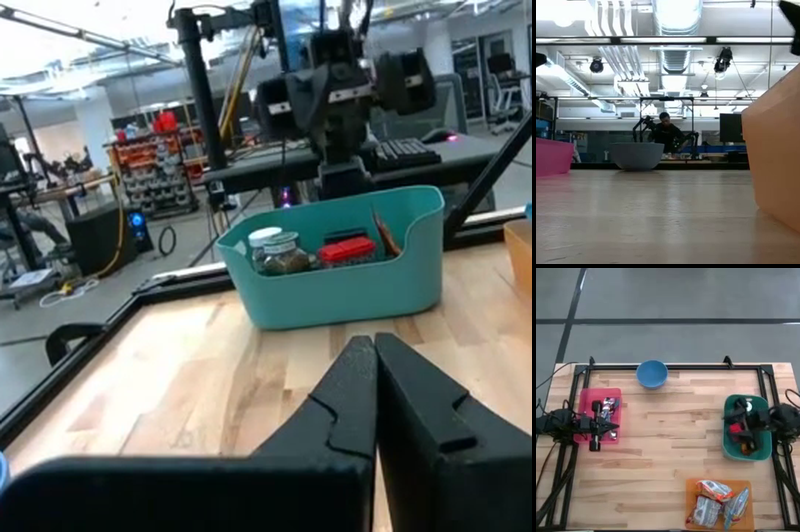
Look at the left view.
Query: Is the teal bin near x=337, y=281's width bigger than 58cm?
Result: no
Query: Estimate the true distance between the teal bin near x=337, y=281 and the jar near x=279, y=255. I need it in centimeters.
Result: approx. 8.1cm
